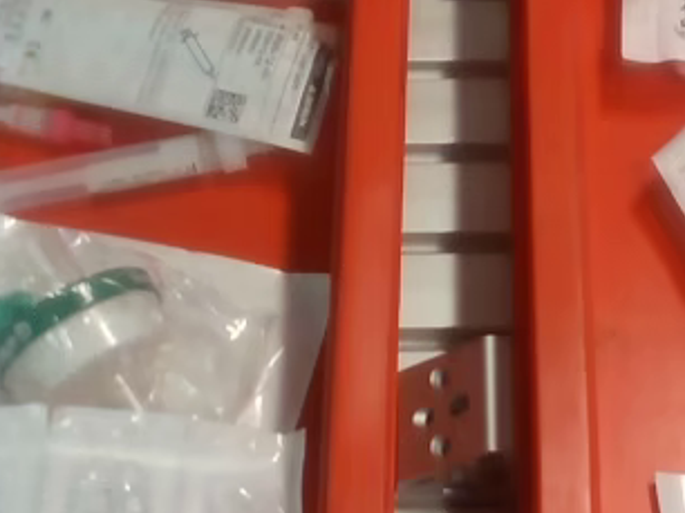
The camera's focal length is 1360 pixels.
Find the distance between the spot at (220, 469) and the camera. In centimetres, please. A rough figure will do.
42 centimetres
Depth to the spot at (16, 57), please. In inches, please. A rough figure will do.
21 inches
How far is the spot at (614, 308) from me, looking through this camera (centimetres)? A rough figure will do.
48 centimetres
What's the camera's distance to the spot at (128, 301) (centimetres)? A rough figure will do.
44 centimetres
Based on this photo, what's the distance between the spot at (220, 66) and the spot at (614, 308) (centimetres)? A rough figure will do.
17 centimetres
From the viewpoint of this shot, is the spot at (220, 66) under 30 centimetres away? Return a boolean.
false
